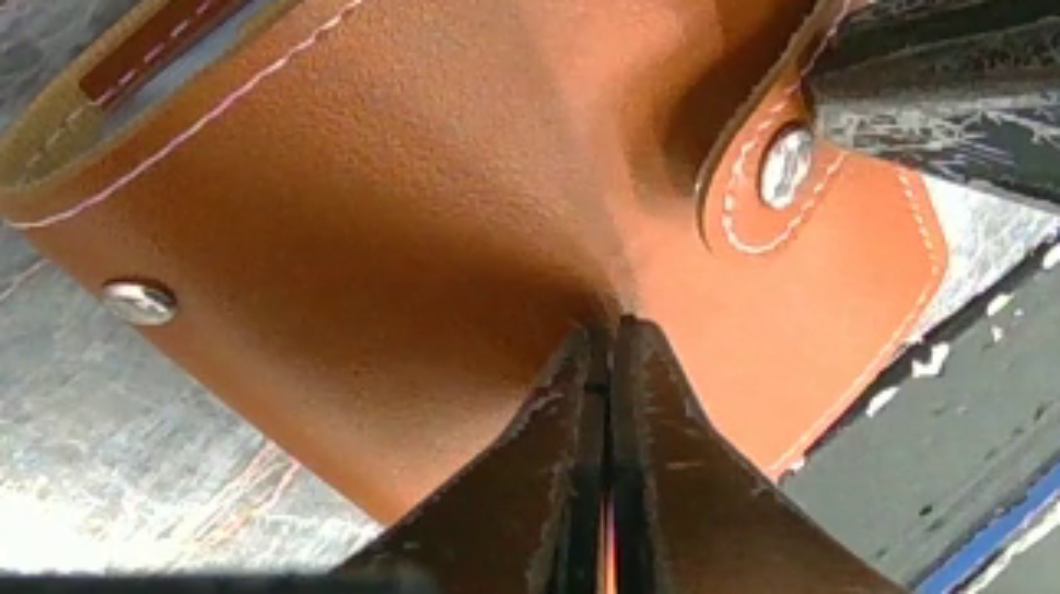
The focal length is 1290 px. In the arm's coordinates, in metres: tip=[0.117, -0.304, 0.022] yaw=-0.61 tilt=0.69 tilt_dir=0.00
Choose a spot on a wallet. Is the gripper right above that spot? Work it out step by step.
Wallet: at (461, 106)
Going straight down, the gripper lands at: (530, 295)
Offset right in the picture ≈ -0.017 m
Offset up in the picture ≈ 0.037 m
Picture right, in the arm's axes = (cos(yaw), sin(yaw)) = (cos(-0.61), sin(-0.61)) = (0.820, -0.573)
Picture up, in the arm's axes = (-sin(yaw), cos(yaw)) = (0.573, 0.820)
Move = offset right × picture right + offset up × picture up = -0.017 × (0.820, -0.573) + 0.037 × (0.573, 0.820) = (0.007, 0.040) m
Target = tip + move = (0.117, -0.304) + (0.007, 0.040) = (0.124, -0.264) m
Distance to move = √(0.007² + 0.040²) = 0.041 m
Lined up (within 0.02 m)? 0.041 ≥ 0.02, so no
